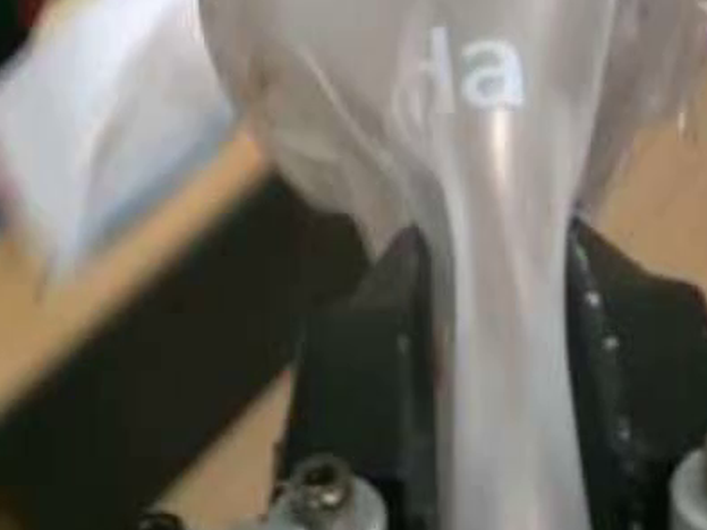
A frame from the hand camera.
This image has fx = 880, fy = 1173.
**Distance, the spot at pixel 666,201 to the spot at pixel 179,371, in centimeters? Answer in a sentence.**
Measured in 3D, the distance from the spot at pixel 666,201 to the spot at pixel 179,371 is 24.4 centimeters.

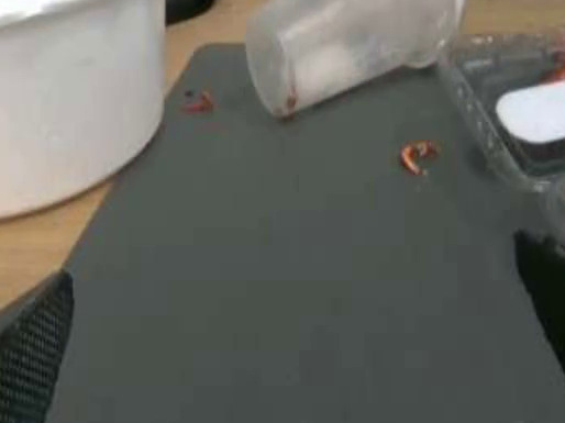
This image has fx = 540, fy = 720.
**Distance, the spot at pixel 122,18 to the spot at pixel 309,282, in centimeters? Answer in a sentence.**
Measured in 3D, the distance from the spot at pixel 122,18 to the spot at pixel 309,282 is 14.9 centimeters.

